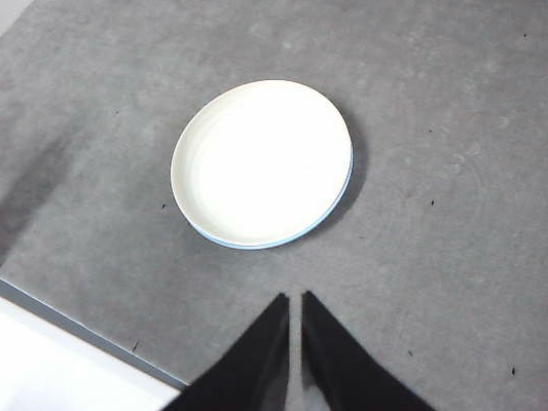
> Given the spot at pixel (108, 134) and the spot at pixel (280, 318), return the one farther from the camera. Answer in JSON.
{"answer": "spot at pixel (108, 134)"}
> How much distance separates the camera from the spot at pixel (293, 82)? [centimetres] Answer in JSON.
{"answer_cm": 54.0}
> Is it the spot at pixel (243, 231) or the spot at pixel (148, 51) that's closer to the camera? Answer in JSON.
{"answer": "spot at pixel (243, 231)"}
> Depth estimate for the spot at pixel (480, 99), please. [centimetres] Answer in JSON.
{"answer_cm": 49.4}
